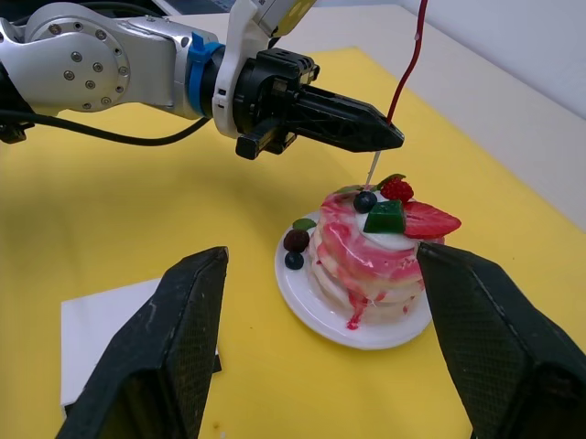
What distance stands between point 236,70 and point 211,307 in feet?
0.578

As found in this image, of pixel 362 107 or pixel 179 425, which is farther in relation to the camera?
pixel 362 107

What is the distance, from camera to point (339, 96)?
9.27 inches

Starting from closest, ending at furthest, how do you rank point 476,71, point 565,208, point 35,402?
1. point 35,402
2. point 565,208
3. point 476,71

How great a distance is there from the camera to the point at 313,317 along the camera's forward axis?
24.0 cm

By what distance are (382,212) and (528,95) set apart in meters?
0.537

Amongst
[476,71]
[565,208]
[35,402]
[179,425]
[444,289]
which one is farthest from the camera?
[476,71]

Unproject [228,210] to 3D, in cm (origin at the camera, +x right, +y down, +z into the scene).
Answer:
(-5.5, -0.4, 30.3)

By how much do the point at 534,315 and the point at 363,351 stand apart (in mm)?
192

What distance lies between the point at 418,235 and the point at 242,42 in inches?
6.16

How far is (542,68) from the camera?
586mm

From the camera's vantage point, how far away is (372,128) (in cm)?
22.4

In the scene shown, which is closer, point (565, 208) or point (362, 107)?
point (362, 107)

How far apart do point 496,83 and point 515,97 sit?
0.042 meters

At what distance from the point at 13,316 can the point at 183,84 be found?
185 millimetres

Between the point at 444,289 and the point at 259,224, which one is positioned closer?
the point at 444,289

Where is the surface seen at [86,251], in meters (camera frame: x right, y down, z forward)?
(-0.152, 0.027, 0.260)

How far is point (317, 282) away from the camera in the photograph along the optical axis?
0.806 feet

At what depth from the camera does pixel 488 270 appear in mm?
76

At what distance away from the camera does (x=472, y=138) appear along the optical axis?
1.514 ft

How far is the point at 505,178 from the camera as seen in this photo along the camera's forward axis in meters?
0.396

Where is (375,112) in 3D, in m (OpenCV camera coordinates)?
(0.053, -0.066, 0.229)

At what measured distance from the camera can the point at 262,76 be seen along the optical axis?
0.724 ft
